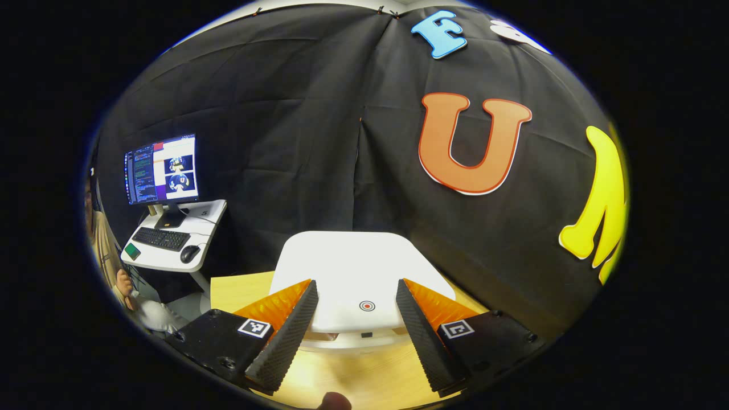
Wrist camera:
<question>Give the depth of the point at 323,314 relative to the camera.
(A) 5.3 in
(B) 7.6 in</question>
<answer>A</answer>
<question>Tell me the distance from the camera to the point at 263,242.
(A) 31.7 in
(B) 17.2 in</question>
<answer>A</answer>
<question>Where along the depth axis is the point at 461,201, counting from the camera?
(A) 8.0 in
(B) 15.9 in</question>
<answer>B</answer>
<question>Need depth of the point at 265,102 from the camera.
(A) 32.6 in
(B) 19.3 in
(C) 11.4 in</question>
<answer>B</answer>
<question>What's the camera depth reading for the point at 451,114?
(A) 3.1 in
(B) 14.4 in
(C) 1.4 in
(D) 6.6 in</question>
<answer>B</answer>
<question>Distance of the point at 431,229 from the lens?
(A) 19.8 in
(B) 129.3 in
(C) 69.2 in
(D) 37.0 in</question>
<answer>A</answer>
